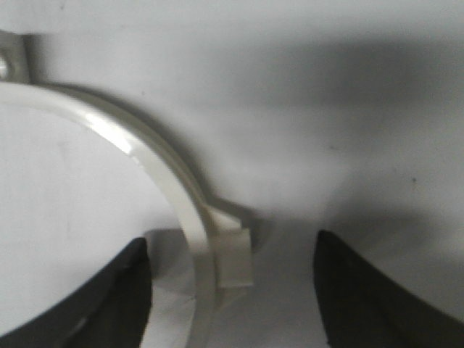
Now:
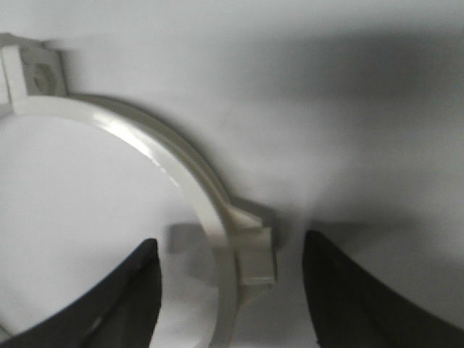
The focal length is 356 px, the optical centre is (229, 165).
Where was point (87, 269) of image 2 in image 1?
out of view
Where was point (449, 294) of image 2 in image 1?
out of view
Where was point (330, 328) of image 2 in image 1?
on the gripper
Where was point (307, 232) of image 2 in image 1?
on the gripper
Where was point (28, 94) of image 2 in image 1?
out of view
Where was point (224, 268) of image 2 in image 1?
moved
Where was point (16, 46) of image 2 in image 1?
out of view
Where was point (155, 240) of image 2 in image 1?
on the gripper
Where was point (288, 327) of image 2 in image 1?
out of view
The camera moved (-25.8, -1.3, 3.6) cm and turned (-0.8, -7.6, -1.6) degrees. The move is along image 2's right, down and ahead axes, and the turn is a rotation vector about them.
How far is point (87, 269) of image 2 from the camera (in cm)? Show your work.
Same point in image 1: out of view, so can't triangulate
Depth by eye ≈ 13.6 cm
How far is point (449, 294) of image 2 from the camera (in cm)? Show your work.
Same point in image 1: out of view, so can't triangulate
Depth by eye ≈ 11.9 cm
